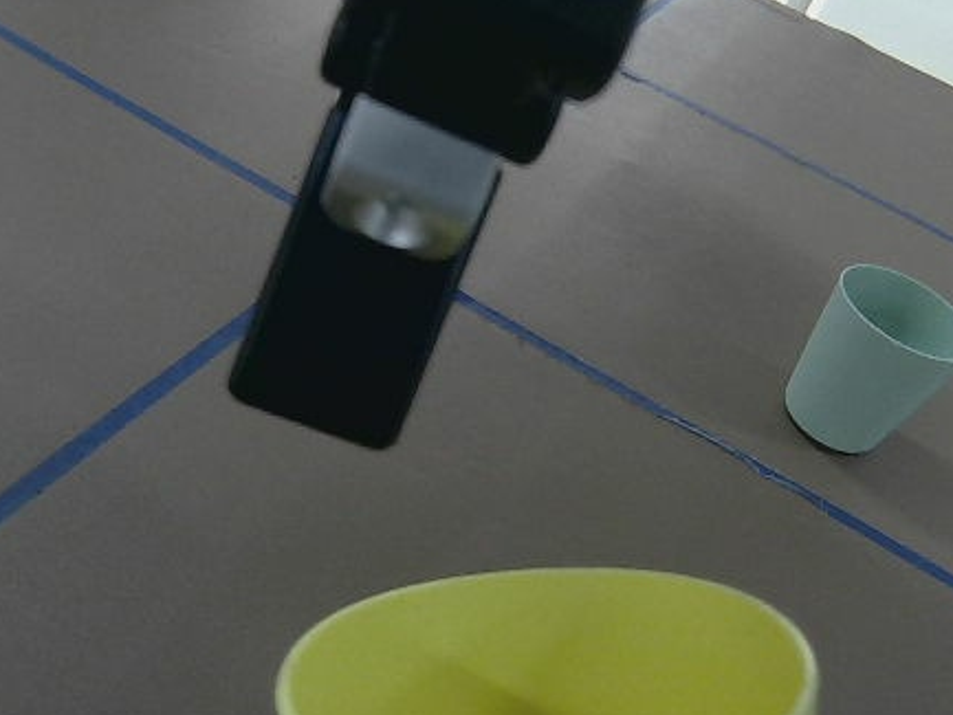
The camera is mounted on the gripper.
**Would cropping away the right half of this picture keep the green cup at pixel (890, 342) in view?**
No.

**Should a centred tool travel away from or towards the left side of the frame to grab the green cup?**
Away from.

